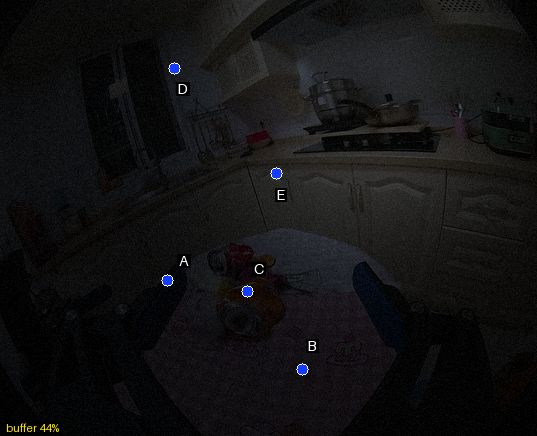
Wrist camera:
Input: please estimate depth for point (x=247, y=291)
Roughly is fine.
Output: 12 inches
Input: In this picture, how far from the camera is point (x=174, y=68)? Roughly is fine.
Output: 58 inches
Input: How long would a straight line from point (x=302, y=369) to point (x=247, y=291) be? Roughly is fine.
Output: 6 inches
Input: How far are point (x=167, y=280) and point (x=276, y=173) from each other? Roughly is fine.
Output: 46 inches
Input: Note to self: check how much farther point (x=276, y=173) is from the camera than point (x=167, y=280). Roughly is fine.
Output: 45 inches
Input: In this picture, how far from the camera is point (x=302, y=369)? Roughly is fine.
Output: 8 inches
